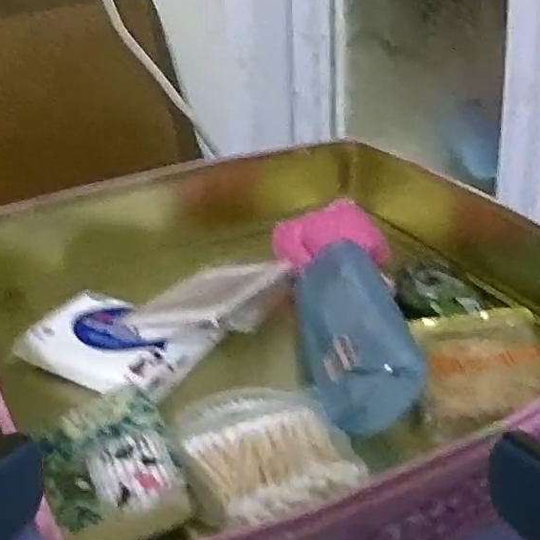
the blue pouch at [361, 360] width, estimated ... 5cm
